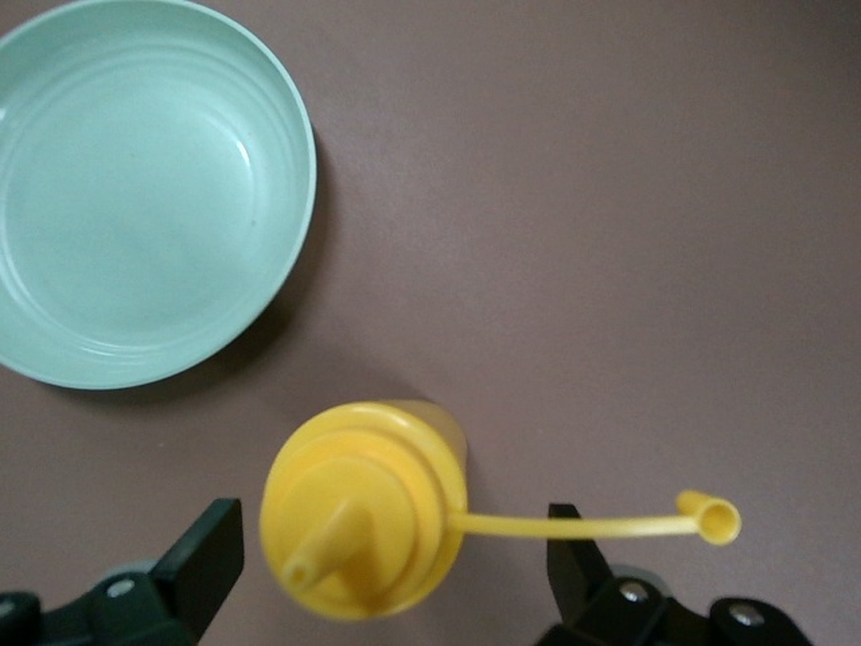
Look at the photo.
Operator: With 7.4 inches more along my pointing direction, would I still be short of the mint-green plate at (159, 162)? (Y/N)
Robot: N
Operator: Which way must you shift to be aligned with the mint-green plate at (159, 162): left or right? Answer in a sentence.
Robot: The lateral correction needed for the mint-green plate at (159, 162) is to the left.
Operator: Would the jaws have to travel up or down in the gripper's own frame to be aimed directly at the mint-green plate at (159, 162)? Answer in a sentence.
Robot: For pointing at the mint-green plate at (159, 162), the required vertical shift in gripper coordinates is up.
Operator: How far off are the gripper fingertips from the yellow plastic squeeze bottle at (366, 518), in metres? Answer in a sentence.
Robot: From the end effector fingertips to the yellow plastic squeeze bottle at (366, 518) it is 0.064 metres.
